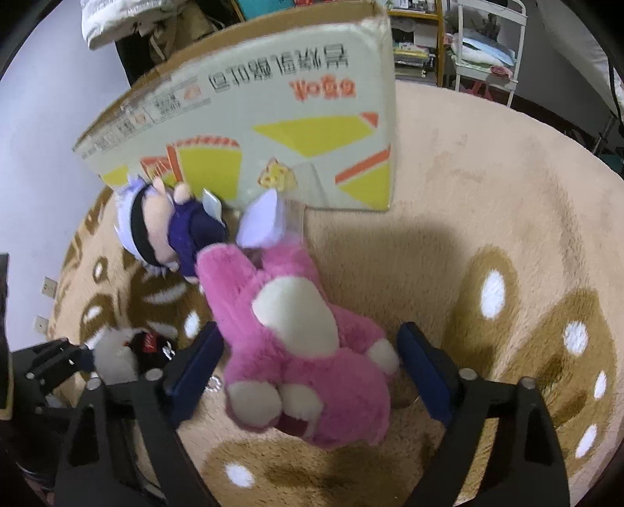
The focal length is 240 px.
the pink bear at (296,343) range from camera = 9 centimetres.
camera depth of the spot at pixel (357,238) = 14 centimetres.
viewer distance to the spot at pixel (216,95) = 8 centimetres.
depth of the spot at pixel (204,264) = 11 centimetres.
the spot at pixel (349,355) depth estimate = 9 centimetres.
point-to-point distance the pink bear at (296,343)–the spot at pixel (204,264) = 6 centimetres.
